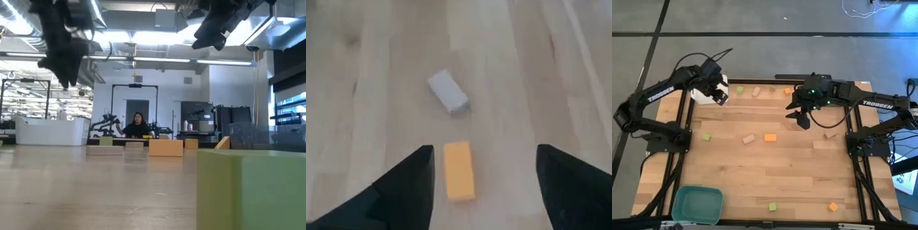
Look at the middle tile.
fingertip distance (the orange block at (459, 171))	21.7 cm
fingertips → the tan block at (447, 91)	28.3 cm
